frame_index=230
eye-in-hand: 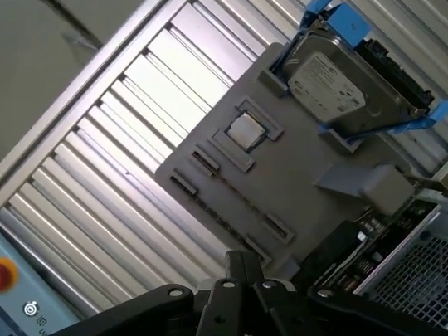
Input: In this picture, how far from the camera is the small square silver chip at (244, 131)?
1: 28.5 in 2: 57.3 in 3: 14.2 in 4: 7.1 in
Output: 3
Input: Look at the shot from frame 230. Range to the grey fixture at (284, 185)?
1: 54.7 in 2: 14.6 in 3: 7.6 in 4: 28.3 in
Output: 2
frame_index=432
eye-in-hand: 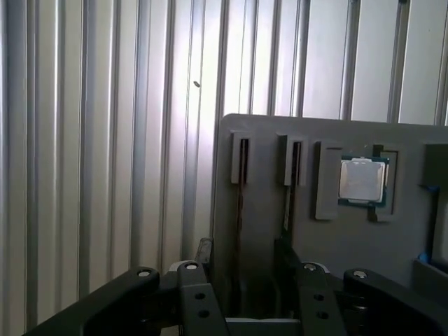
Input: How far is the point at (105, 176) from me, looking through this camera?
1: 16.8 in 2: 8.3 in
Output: 2
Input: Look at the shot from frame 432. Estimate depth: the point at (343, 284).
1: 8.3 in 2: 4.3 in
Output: 2
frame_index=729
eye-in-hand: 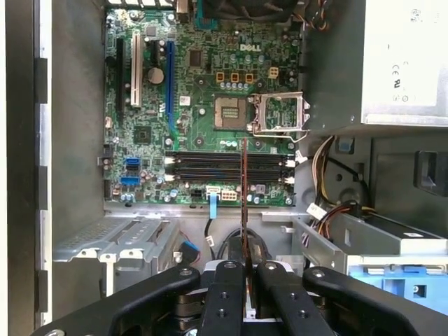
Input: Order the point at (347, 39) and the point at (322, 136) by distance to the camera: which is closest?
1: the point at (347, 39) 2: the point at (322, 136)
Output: 1
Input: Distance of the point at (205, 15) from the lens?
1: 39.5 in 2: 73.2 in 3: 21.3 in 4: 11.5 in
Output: 4
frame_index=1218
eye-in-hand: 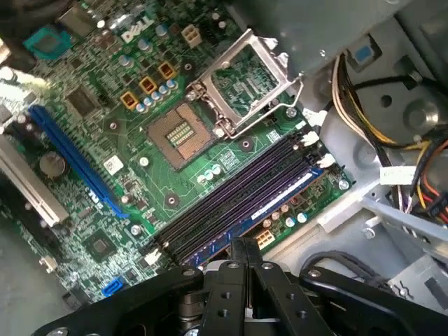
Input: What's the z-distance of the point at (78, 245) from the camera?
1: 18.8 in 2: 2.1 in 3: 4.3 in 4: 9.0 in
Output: 4
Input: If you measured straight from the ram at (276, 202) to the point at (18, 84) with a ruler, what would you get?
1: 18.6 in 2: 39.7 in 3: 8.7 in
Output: 3
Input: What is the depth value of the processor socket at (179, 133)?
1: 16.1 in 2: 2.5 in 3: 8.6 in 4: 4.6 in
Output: 3
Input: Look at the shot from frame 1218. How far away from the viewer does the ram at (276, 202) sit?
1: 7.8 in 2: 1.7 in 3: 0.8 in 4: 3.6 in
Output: 1
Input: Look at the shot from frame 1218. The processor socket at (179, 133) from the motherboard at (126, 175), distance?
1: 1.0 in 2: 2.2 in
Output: 2
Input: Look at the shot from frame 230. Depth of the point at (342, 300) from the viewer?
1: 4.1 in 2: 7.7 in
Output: 1
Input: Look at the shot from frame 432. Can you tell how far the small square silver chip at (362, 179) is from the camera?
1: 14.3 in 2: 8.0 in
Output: 2
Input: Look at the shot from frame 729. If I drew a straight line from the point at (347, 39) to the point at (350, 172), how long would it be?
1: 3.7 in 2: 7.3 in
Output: 2
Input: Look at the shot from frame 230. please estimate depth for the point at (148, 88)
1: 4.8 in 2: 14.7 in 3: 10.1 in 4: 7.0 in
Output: 2
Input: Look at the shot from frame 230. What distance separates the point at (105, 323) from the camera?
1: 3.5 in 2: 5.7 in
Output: 1
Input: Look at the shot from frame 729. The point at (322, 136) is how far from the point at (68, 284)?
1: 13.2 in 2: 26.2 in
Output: 1
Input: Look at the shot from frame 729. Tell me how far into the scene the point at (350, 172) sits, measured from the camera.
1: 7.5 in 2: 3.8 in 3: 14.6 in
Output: 3
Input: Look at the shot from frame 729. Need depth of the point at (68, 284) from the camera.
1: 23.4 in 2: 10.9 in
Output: 2
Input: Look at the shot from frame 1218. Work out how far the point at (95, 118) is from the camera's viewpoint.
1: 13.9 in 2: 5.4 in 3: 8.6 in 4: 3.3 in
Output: 3
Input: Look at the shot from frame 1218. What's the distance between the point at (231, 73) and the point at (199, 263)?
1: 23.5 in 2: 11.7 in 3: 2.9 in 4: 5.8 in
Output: 4
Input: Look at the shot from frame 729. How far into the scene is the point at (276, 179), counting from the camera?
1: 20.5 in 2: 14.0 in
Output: 2
